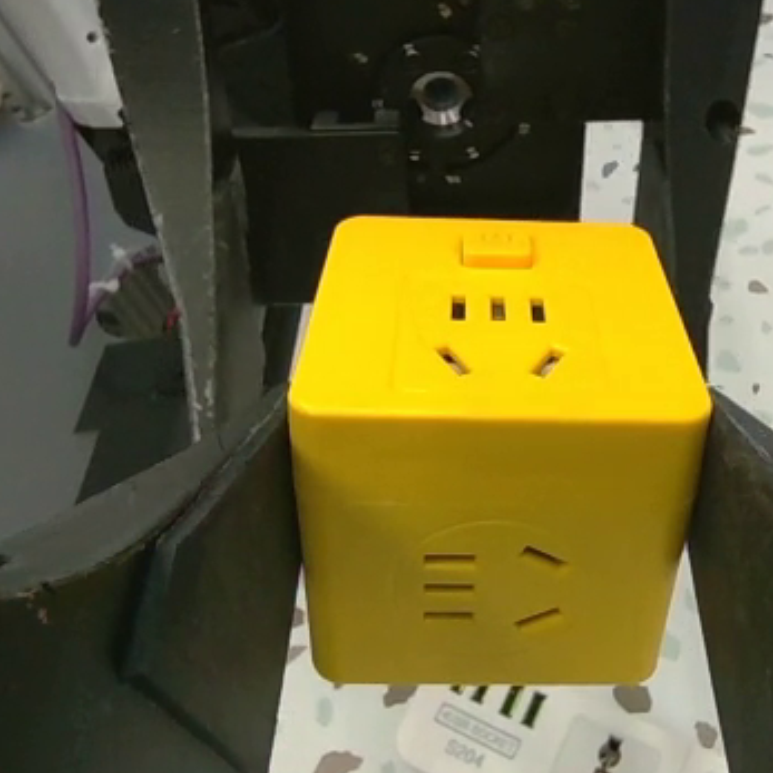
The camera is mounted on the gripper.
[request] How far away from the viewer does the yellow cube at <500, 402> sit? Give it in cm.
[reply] 11.6 cm
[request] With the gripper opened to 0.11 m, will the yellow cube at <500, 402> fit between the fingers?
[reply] Yes
